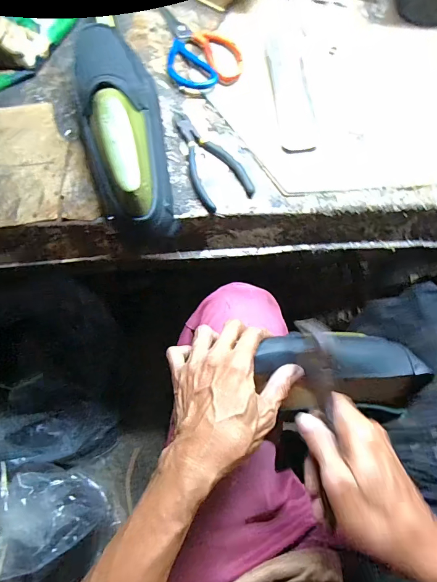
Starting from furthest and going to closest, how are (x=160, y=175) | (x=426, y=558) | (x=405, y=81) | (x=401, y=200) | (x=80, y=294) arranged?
(x=80, y=294)
(x=405, y=81)
(x=401, y=200)
(x=160, y=175)
(x=426, y=558)

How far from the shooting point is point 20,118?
47.4cm

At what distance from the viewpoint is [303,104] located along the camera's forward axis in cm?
48.5

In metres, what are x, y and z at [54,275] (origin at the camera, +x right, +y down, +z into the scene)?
(-0.368, -0.034, 0.803)

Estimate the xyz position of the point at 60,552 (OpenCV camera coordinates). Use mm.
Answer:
(-228, 376, 517)

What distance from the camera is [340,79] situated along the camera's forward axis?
50.5 centimetres

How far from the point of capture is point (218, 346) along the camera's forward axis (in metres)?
0.366

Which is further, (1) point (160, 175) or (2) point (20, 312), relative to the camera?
(2) point (20, 312)

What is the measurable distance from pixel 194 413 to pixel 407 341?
29.1 cm

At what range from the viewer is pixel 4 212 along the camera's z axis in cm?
43.6

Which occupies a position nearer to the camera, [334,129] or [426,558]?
[426,558]

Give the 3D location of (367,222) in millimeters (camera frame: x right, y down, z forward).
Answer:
(205, -94, 493)

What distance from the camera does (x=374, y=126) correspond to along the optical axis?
1.584ft

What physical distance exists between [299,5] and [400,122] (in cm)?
24.5

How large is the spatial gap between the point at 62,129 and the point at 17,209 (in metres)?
0.126

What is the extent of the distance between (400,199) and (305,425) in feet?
1.017

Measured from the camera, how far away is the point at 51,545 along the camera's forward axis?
0.518m

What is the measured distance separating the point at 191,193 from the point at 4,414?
2.339 feet

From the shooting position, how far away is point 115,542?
28.5cm

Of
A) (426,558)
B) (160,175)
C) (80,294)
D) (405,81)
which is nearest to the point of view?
(426,558)

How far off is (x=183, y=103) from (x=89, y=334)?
53.9cm

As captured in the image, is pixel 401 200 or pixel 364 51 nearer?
pixel 401 200

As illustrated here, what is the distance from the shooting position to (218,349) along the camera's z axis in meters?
0.363
